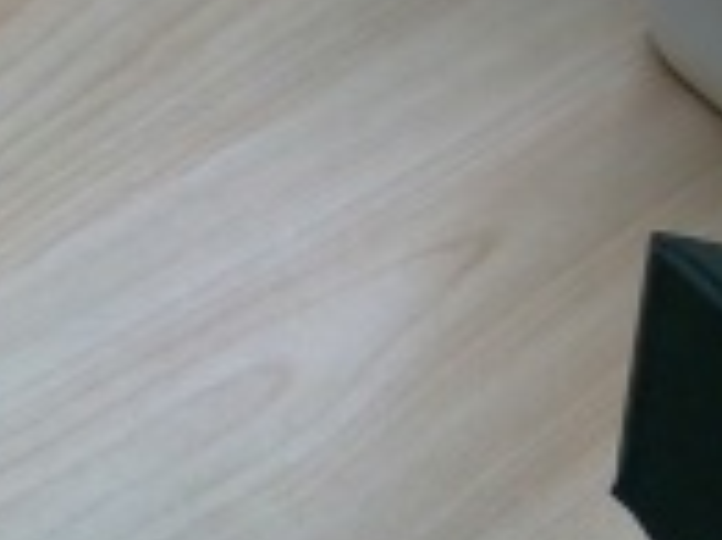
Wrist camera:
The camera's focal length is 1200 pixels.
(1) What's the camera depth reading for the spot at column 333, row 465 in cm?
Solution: 19.1 cm.
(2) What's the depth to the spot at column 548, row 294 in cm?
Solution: 21.8 cm.
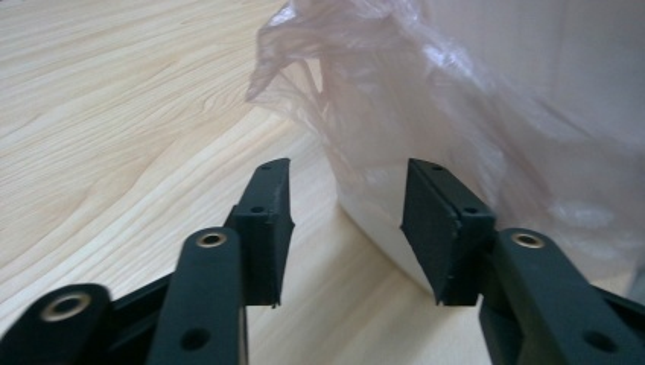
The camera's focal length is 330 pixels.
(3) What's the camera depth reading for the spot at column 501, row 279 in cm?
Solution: 6.9 cm.
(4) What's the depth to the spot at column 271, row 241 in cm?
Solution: 8.0 cm.
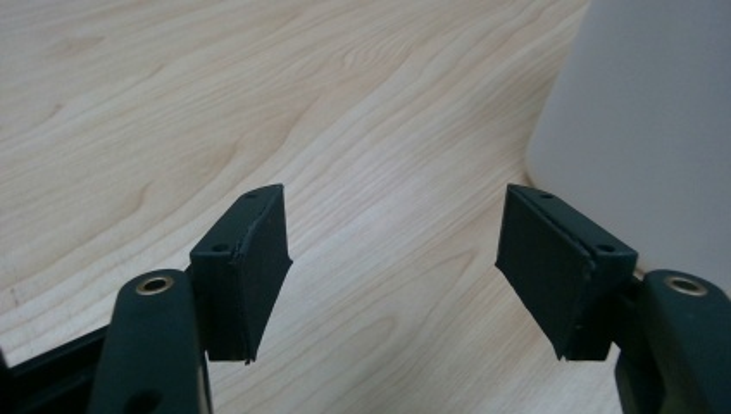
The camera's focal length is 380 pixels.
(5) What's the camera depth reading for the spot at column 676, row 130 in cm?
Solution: 12.5 cm.
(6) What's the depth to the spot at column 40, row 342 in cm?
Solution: 14.3 cm.
